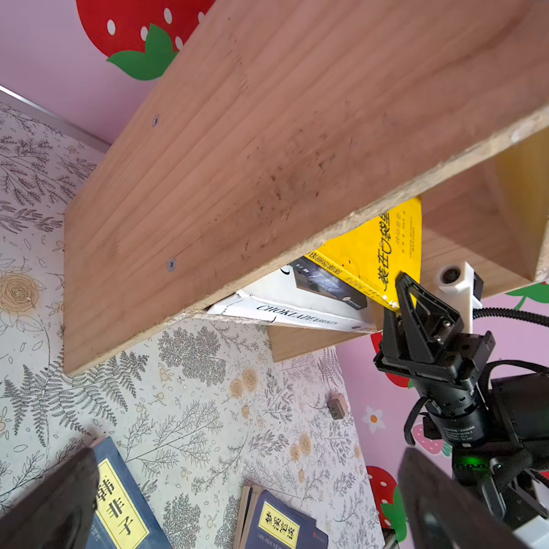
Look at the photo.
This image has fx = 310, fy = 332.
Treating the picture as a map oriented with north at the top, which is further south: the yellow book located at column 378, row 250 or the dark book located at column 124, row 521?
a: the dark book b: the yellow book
a
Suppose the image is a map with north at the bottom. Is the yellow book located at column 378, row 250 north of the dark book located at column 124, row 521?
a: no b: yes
a
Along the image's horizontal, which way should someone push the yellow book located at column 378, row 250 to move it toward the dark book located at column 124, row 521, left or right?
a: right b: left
b
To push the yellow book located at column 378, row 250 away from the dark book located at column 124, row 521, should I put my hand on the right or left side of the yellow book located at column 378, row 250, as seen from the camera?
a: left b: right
a
